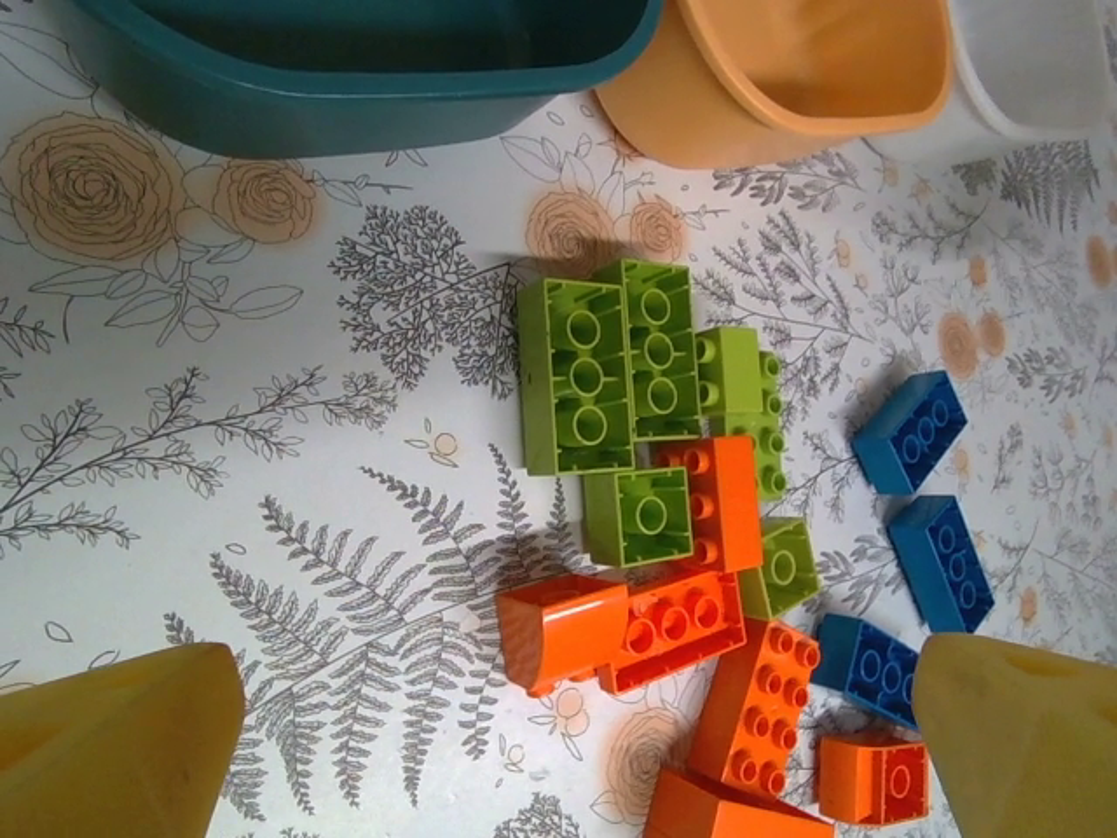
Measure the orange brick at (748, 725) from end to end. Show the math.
True size ≈ 6.0 cm
Edge pixels: (732, 785), (778, 624)
Size in the image = sqrt((778 - 732)^2 + (785 - 624)^2) = 167 px
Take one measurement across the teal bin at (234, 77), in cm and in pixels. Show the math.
True size ≈ 12.7 cm
Edge pixels: (96, 79), (606, 79)
Size in the image = 606 - 96 = 510 px
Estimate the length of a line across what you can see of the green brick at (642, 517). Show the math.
True size ≈ 3.7 cm
Edge pixels: (587, 522), (688, 514)
Size in the image = sqrt((688 - 587)^2 + (522 - 514)^2) = 101 px
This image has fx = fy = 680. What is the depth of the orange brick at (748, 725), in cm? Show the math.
Depth = focal length * true size / size in the image = 680 * 6.0 / 167 = 24.4 cm
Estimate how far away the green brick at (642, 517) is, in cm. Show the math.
Depth = focal length * true size / size in the image = 680 * 3.7 / 101 = 24.9 cm
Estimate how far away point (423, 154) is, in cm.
22.5
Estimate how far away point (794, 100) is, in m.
0.325
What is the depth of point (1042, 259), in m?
0.452
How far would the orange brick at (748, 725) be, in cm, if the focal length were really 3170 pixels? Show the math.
Depth = focal length * true size / size in the image = 3170 * 6.0 / 167 = 113.9 cm
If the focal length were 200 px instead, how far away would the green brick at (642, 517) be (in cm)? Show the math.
Depth = focal length * true size / size in the image = 200 * 3.7 / 101 = 7.3 cm
